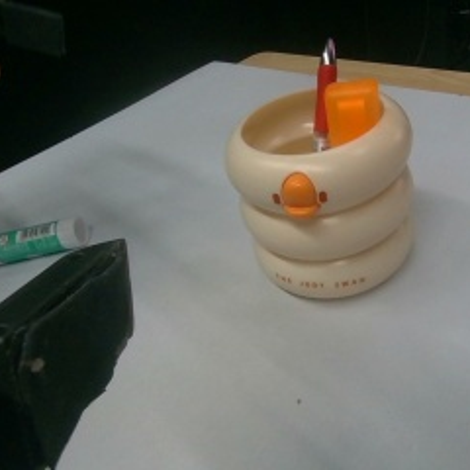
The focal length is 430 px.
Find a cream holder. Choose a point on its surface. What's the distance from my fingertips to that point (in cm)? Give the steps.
Where the fingertips would meet: pixel (319, 259), depth ≈ 11.2 cm
Cream holder: pixel (328, 200), depth ≈ 20.1 cm
Forward = object depth - fingertip depth = 20.1 - 11.2 = 8.9 cm
Right of the fingertips ≈ 1.1 cm
Down from the fingertips ≈ -2.3 cm
Distance = sqrt(forward^2 + right^2 + down^2) = sqrt(8.9^2 + 1.1^2 + (-2.3)^2) = 9.3 cm
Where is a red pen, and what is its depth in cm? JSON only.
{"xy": [328, 69], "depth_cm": 24.5}
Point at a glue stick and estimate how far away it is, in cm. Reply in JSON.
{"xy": [16, 245], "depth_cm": 34.1}
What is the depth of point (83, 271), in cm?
7.3
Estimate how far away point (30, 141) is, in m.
0.63
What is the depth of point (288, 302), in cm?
26.5
